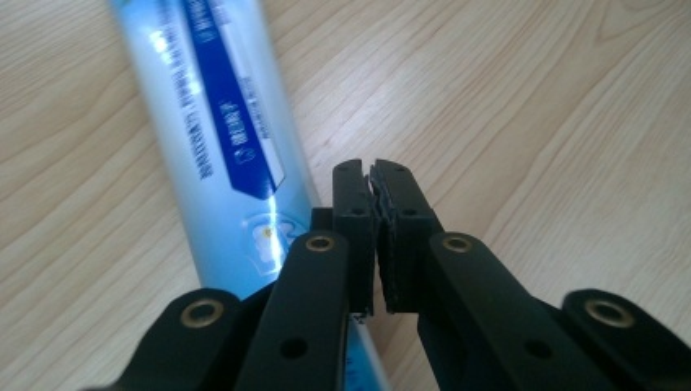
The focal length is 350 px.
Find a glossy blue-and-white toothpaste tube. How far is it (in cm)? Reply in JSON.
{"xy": [217, 137], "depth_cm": 10.2}
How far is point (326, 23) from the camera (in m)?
0.148
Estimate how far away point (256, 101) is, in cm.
10.6
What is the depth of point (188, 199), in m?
0.104
